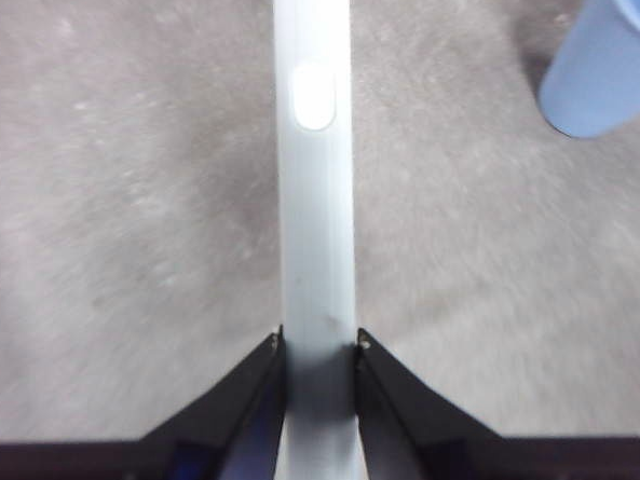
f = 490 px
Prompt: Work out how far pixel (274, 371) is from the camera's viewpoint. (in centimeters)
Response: Pixel (274, 371) sits about 10.8cm away.

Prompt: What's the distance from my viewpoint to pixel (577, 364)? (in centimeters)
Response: Maybe 29.7cm.

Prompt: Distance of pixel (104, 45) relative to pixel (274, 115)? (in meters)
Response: About 0.131m.

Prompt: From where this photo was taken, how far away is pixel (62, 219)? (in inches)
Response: 12.3in from the camera.

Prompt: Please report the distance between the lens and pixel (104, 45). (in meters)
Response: That's 0.347m.

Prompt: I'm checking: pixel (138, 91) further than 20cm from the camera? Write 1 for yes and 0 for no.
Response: 1

